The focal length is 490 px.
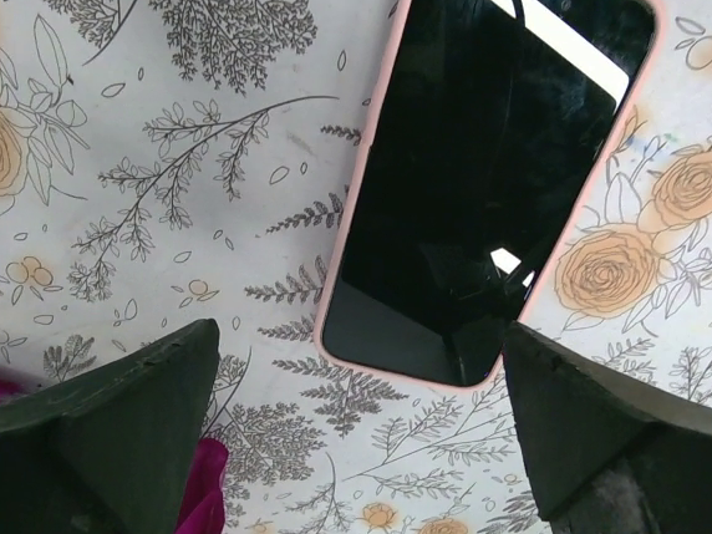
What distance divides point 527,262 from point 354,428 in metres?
0.12

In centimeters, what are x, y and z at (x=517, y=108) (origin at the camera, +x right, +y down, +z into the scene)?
(4.9, -4.8, 14.6)

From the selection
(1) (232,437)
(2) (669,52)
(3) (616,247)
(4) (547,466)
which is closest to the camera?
(4) (547,466)

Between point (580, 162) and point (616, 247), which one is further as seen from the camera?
point (616, 247)

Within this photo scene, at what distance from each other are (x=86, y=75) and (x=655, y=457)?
181 millimetres

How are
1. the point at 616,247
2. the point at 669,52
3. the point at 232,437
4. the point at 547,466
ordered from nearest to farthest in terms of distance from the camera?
the point at 547,466
the point at 669,52
the point at 616,247
the point at 232,437

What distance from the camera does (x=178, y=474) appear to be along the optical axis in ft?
0.38

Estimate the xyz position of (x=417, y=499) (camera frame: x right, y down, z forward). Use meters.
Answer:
(0.033, 0.123, 0.254)

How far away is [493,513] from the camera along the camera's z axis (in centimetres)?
25.8

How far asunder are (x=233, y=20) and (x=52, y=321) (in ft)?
0.48

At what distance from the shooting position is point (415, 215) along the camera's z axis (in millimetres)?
164

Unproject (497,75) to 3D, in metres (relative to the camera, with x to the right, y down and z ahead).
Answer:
(0.042, -0.057, 0.142)

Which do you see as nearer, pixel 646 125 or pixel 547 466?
pixel 547 466

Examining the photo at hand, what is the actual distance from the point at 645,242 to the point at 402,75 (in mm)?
111

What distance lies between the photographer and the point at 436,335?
188 mm

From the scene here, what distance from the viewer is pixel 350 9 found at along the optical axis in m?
0.14

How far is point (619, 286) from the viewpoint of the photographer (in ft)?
0.62

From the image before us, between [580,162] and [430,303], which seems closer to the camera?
[580,162]

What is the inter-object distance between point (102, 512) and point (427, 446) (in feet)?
0.58

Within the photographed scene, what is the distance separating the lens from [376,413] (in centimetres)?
22.5

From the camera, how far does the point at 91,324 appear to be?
0.20m

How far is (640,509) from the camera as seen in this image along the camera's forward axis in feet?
0.24

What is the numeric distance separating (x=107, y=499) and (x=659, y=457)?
90 millimetres
